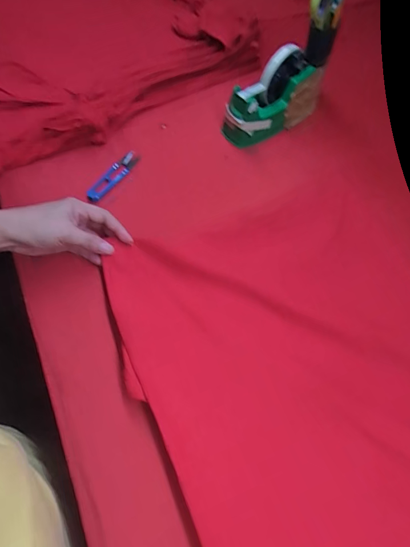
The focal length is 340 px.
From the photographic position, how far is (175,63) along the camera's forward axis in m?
0.55

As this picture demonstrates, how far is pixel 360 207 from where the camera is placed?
469 millimetres

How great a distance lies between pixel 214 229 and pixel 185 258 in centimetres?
5.8

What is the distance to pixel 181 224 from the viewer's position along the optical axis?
1.449 ft

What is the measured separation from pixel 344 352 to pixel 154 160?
36.0 cm

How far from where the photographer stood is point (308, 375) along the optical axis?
37.0 cm

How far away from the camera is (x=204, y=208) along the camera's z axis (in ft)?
1.50

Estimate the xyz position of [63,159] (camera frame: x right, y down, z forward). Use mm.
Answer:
(-210, -169, 504)

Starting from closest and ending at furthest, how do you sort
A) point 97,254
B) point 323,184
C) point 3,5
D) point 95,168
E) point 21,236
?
point 21,236
point 97,254
point 323,184
point 95,168
point 3,5

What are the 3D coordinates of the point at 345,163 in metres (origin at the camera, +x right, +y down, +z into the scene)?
(0.206, -0.161, 0.496)

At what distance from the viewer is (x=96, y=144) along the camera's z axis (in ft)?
1.65

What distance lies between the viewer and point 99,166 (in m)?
0.54

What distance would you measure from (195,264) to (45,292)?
18.2 cm

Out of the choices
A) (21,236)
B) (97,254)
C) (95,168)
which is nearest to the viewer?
(21,236)

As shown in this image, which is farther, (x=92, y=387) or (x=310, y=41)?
(x=310, y=41)

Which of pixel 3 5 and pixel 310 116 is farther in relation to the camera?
pixel 3 5

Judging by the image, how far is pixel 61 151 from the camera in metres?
0.49

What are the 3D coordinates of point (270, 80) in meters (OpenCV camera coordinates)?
(0.093, -0.271, 0.477)

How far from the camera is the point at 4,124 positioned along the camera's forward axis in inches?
19.56

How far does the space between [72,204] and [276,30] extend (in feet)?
1.50

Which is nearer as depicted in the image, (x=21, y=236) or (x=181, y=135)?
(x=21, y=236)

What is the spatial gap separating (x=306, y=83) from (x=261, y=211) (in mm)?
211

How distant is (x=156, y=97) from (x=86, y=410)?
0.47m
